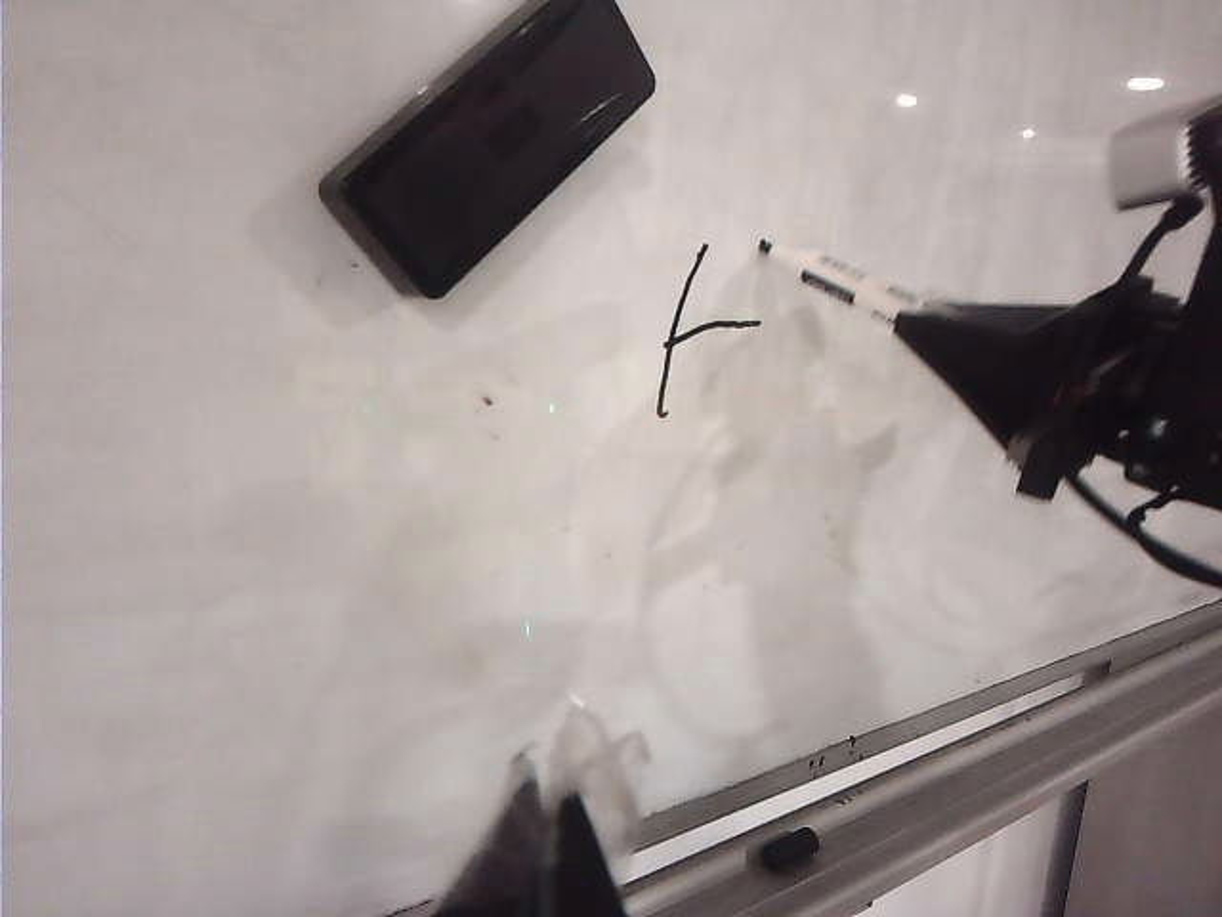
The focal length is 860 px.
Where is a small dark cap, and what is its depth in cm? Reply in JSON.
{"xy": [789, 849], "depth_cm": 49.5}
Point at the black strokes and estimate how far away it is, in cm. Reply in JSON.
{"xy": [671, 342], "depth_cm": 39.3}
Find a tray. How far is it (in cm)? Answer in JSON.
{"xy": [953, 774], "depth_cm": 59.7}
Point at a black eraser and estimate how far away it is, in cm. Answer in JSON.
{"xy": [487, 142], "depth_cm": 29.4}
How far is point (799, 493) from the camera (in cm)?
47.0
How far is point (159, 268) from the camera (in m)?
0.27
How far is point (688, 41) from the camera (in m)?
0.36
